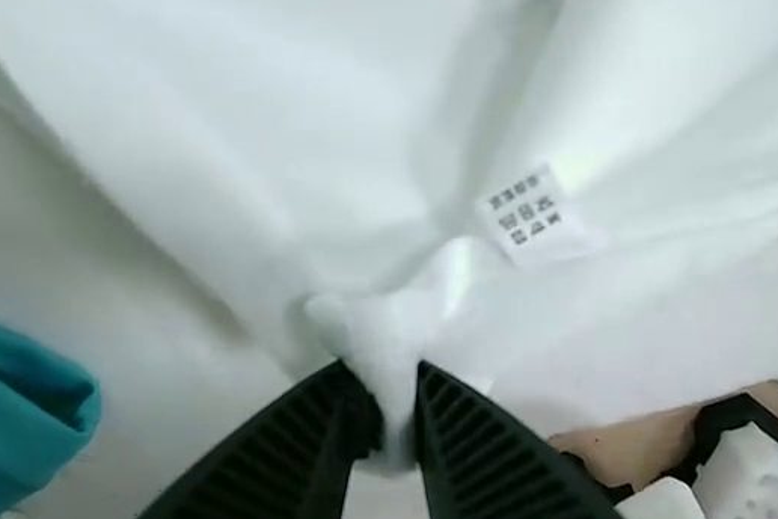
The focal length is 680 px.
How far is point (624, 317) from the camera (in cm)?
17.3
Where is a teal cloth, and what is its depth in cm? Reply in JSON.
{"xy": [23, 409], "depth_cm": 14.7}
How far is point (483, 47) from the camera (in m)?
0.132
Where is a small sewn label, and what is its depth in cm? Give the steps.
Pixel: (528, 221)
Edge pixels: (511, 186), (549, 260)
Apparent size = √((549 − 511)² + (260 − 186)²) = 83 px
Physical size ≈ 1.9 cm
Distance from the camera = focal length × physical size / apparent size = 680 × 1.9 / 83 = 15.6 cm
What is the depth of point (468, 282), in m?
0.149
